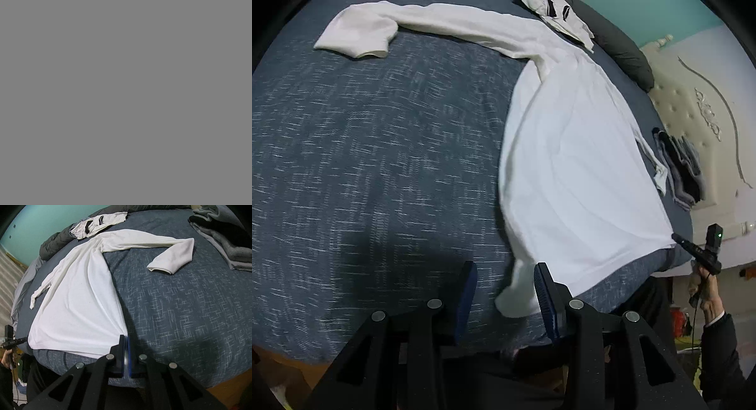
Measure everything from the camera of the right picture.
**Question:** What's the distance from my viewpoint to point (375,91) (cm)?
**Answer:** Close to 11.3 centimeters.

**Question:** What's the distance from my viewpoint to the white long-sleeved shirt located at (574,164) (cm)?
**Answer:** Close to 22.5 centimeters.

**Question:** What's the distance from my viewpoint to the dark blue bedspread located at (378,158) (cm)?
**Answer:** Close to 11.1 centimeters.

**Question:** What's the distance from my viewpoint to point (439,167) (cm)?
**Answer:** Close to 13.7 centimeters.

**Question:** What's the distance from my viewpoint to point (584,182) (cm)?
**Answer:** Close to 22.7 centimeters.

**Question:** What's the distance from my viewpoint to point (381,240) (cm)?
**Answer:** Close to 10.3 centimeters.

